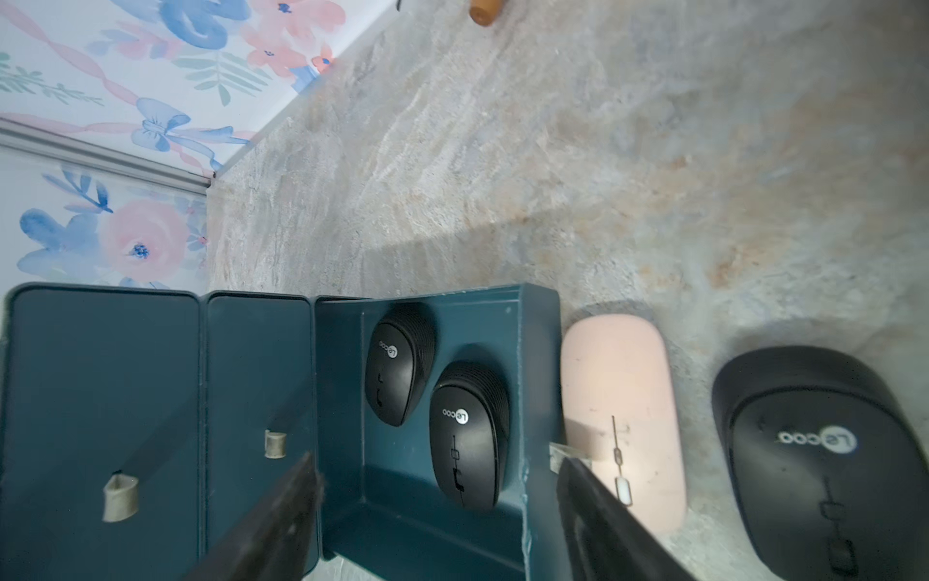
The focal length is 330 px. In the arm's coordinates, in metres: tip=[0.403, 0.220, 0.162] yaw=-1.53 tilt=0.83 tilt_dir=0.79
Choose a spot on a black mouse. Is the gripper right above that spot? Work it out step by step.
Black mouse: pixel (401, 349)
Where the gripper would land: (571, 402)
Offset right in the image ≈ -0.131 m
Offset up in the image ≈ 0.024 m
Image right, in the arm's axes = (cos(yaw), sin(yaw)) = (cos(-1.53), sin(-1.53)) = (0.041, -0.999)
Image up, in the arm's axes = (-sin(yaw), cos(yaw)) = (0.999, 0.041)
Move = offset right × image right + offset up × image up = -0.131 × (0.041, -0.999) + 0.024 × (0.999, 0.041) = (0.019, 0.132) m
New position = tip + move = (0.403, 0.220) + (0.019, 0.132) = (0.422, 0.352) m
Length of the move = √(0.019² + 0.132²) = 0.133 m
Lined up (within 0.02 m)? 0.133 ≥ 0.02, so no
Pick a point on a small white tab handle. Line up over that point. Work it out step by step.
Small white tab handle: pixel (121, 491)
Where the gripper would land: (571, 402)
Offset right in the image ≈ -0.159 m
Offset up in the image ≈ -0.034 m
Image right, in the arm's axes = (cos(yaw), sin(yaw)) = (cos(-1.53), sin(-1.53)) = (0.041, -0.999)
Image up, in the arm's axes = (-sin(yaw), cos(yaw)) = (0.999, 0.041)
Move = offset right × image right + offset up × image up = -0.159 × (0.041, -0.999) + (-0.034) × (0.999, 0.041) = (-0.040, 0.157) m
New position = tip + move = (0.403, 0.220) + (-0.040, 0.157) = (0.363, 0.377) m
Length of the move = √((-0.040)² + 0.157²) = 0.162 m
Lined up to begin with (within 0.02 m)? 0.162 ≥ 0.02, so no
